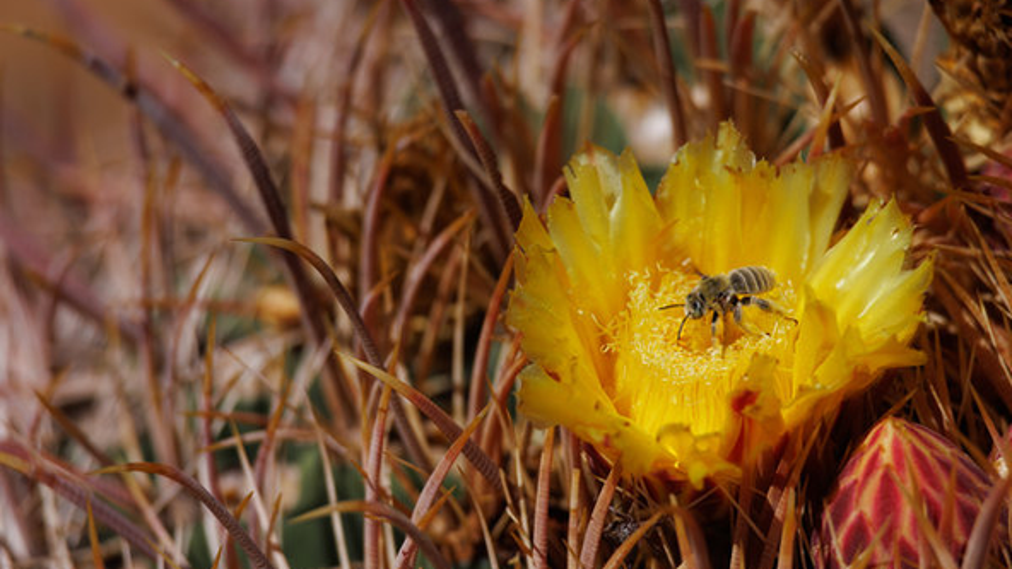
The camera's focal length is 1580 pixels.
What depth does the camera see the yellow cactus flower at in m? Return JSON.

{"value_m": 0.180}

What depth does the camera see the bee seen at (729,296) at in m? Return JSON.

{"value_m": 0.174}

What depth does the camera see the point at (951,287) at in m? Return JSON.

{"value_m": 0.190}

What depth does the camera see the point at (535,328) at in m? Return JSON.

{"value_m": 0.165}

What depth does the camera see the point at (534,311) at in m? Return JSON.

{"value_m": 0.165}

